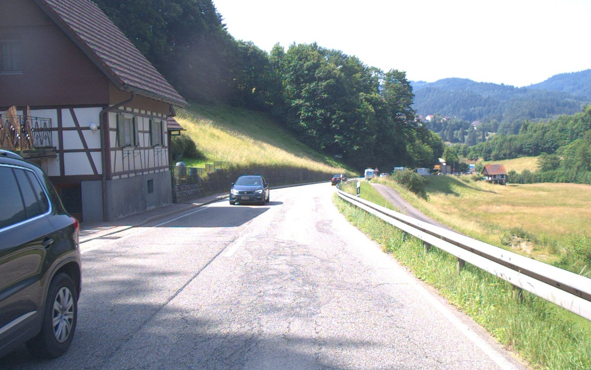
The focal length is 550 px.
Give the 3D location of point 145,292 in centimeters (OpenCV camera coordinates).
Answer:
(-193, 132, 712)

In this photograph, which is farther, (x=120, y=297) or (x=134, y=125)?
(x=134, y=125)

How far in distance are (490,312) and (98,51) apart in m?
14.5

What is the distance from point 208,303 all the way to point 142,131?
15312mm

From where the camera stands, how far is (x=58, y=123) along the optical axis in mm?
17230

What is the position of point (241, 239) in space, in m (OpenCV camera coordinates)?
(-1.28, 1.22, 13.20)

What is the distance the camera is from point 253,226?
16.5 meters

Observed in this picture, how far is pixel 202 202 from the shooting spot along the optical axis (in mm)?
29094

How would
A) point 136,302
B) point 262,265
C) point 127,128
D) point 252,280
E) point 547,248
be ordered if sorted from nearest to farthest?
point 136,302 → point 252,280 → point 262,265 → point 127,128 → point 547,248

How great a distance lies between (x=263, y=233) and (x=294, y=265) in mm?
5181

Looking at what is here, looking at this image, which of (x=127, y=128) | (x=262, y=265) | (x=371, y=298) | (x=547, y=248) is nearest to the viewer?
(x=371, y=298)

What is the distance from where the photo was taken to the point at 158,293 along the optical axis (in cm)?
706

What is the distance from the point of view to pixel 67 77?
1706cm

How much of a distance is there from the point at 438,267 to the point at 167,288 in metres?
4.08

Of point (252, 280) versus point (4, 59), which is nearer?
point (252, 280)

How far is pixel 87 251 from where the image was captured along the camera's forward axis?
5.21 metres

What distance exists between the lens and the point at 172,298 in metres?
6.90

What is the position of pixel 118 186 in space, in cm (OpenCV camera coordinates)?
(-570, 6, 1785)

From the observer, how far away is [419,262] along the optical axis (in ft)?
30.4

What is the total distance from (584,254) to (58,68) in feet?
130

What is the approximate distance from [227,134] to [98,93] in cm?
5539

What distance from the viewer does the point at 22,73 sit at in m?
17.1

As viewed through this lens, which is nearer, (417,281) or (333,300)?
(333,300)
